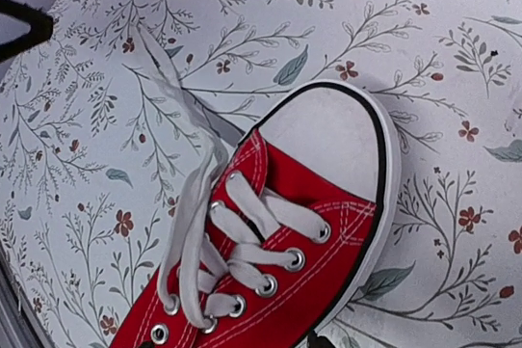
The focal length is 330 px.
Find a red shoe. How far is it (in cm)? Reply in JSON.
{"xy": [268, 257], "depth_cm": 13.4}
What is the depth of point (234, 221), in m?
0.143
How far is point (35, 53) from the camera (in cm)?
35.5
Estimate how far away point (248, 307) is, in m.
0.133
